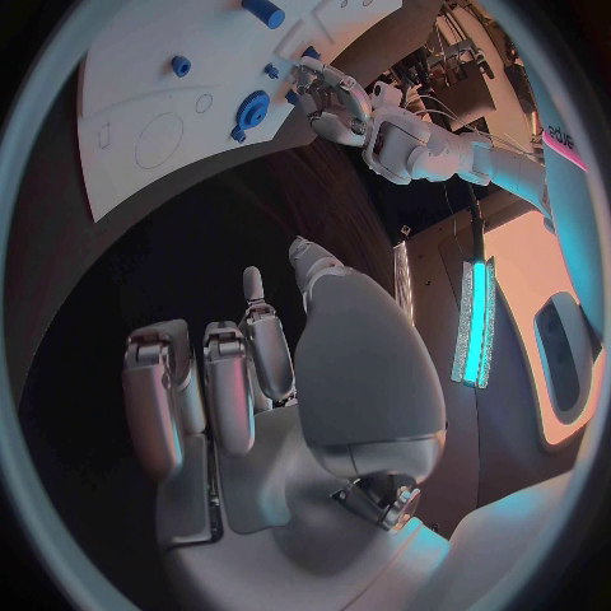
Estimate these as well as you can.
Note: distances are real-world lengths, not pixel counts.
- How much is the distance from the spot at pixel (203, 133) to the spot at pixel (304, 134)? Tell me briefly.
- Just about 19.5 inches.
- Could you check which is nearer to the camera, the spot at pixel (203, 133) or the spot at pixel (178, 169)? Answer in a sentence.
- The spot at pixel (203, 133) is closer.
- how much behind the spot at pixel (223, 130) is the spot at pixel (425, 203)
Tell me briefly.
- Looks like 77.3 inches.
- Need the farther of the spot at pixel (304, 134) and the spot at pixel (428, 218) from the camera. Answer in a sentence.
- The spot at pixel (428, 218) is farther.
